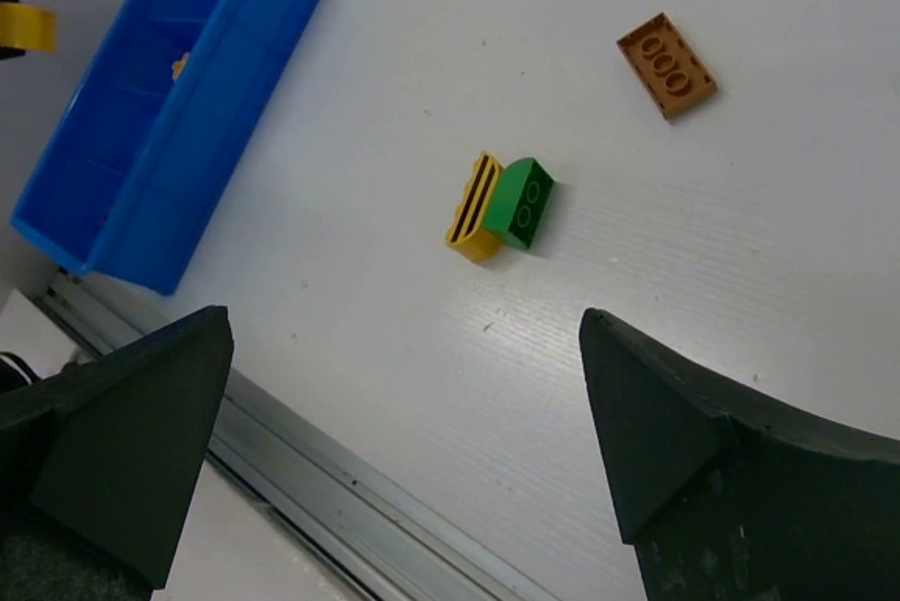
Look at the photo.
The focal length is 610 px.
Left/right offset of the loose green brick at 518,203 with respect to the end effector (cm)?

5.7 to the right

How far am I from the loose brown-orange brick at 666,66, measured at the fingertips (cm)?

28.3

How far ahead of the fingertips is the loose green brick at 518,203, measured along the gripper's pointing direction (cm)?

16.5

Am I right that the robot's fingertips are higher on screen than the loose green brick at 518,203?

no

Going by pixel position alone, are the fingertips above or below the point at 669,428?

above

